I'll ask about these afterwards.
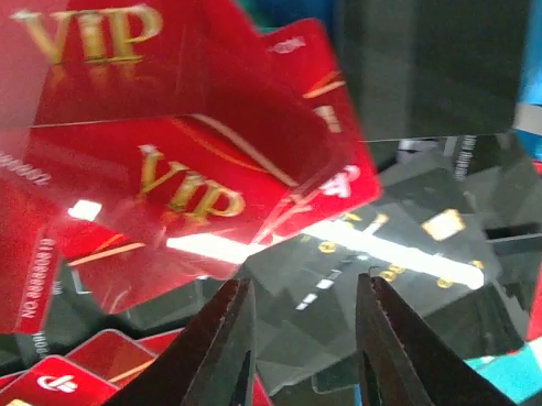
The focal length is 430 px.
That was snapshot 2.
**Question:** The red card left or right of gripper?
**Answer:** left

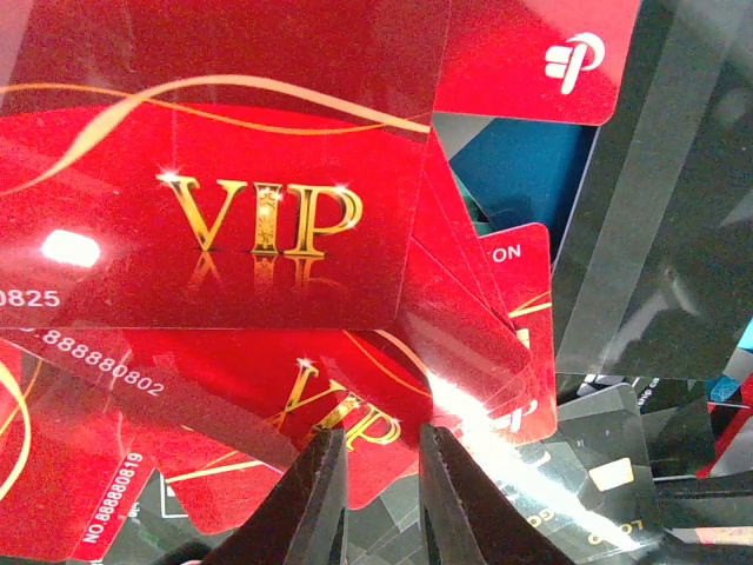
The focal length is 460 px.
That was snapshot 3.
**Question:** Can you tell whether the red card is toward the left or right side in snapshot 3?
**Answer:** right

